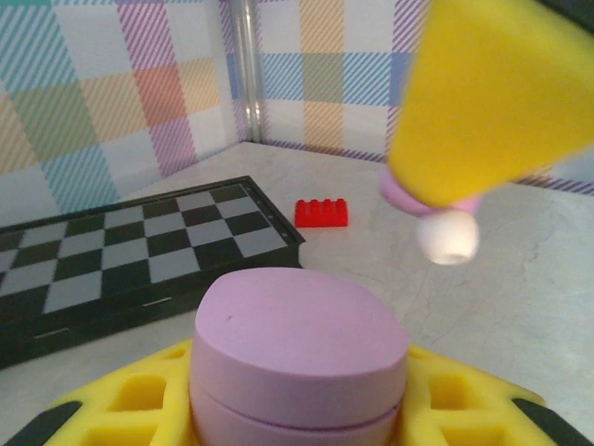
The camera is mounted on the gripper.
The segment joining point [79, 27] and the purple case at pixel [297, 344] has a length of 22.9 in.
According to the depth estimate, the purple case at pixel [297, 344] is 2.1 in from the camera.
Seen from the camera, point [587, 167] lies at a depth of 20.6 in.
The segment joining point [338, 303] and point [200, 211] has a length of 14.0 in.
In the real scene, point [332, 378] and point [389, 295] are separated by 11.6 in, point to point.
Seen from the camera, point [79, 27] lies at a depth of 18.8 in.
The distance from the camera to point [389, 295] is 12.9 in.
